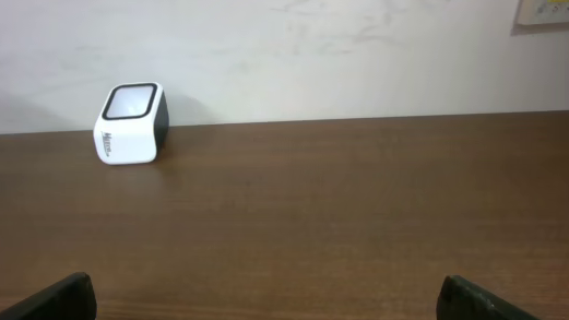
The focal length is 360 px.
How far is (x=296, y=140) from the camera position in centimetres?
56.1

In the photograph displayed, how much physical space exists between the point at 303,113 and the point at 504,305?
0.558 m

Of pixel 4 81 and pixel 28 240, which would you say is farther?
pixel 4 81

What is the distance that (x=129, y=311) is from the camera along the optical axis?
0.951ft

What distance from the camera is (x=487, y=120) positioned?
1.929 ft

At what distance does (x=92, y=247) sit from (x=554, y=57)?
697 mm

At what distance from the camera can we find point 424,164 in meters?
0.477

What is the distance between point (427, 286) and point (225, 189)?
0.252 m

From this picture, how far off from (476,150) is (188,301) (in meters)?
0.425

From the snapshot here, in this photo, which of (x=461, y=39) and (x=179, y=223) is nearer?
(x=179, y=223)

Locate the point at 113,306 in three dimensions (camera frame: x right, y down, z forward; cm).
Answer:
(-14.8, 12.6, 29.5)

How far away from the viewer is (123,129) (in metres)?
0.492

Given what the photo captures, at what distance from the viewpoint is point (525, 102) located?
60.3 centimetres

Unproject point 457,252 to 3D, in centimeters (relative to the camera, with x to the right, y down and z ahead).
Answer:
(16.0, 8.6, 33.6)

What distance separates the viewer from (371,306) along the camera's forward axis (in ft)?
0.945

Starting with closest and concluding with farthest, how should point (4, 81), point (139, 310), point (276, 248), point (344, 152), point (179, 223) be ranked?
point (139, 310) → point (276, 248) → point (179, 223) → point (344, 152) → point (4, 81)

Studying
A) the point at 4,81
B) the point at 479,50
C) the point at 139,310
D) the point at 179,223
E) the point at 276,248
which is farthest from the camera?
the point at 4,81

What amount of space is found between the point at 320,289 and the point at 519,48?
1.651ft

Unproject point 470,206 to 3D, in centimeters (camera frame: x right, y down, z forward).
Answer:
(20.1, 5.1, 39.3)

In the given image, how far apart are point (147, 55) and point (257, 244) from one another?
1.297 ft

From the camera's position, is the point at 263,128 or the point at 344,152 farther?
the point at 263,128

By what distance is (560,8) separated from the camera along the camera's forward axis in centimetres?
51.6

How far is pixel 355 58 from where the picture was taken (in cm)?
57.4
